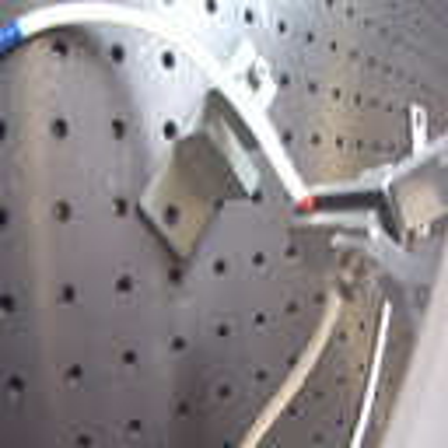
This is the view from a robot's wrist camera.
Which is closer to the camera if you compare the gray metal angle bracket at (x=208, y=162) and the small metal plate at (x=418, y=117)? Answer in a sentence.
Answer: When the gray metal angle bracket at (x=208, y=162) and the small metal plate at (x=418, y=117) are compared by distance to the camera, the closer is the gray metal angle bracket.
